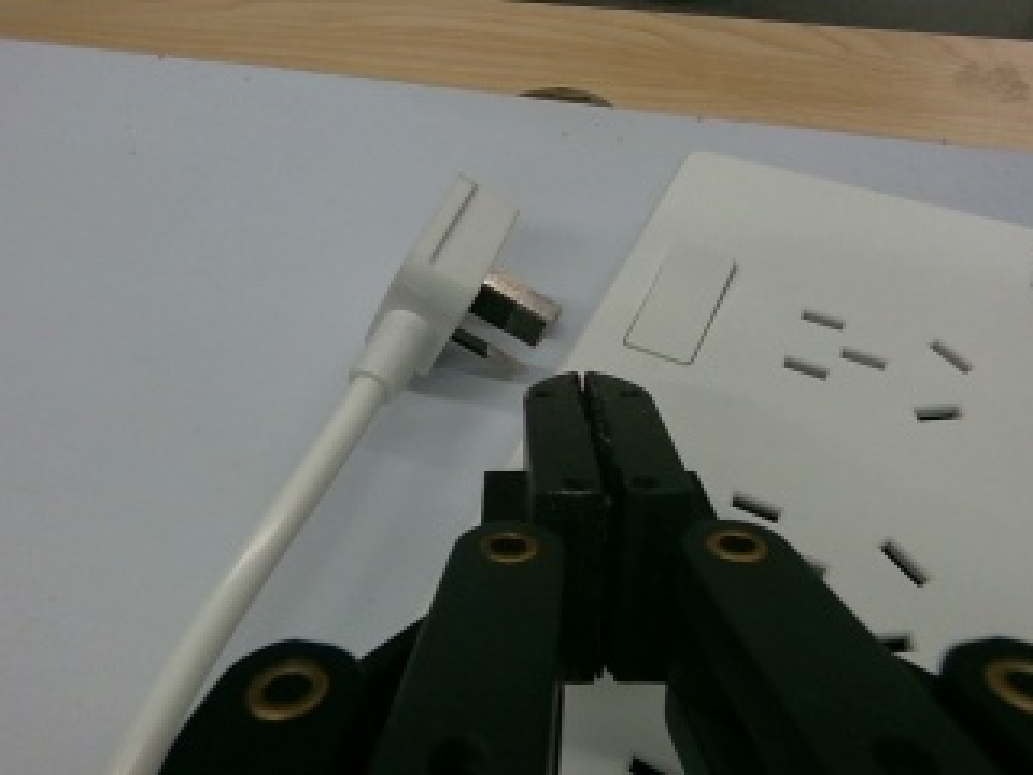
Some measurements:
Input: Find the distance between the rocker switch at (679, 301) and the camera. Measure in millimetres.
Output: 143 millimetres
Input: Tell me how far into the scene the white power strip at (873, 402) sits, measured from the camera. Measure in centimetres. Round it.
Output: 13 centimetres
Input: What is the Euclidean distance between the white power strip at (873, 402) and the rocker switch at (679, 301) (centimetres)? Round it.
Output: 4 centimetres
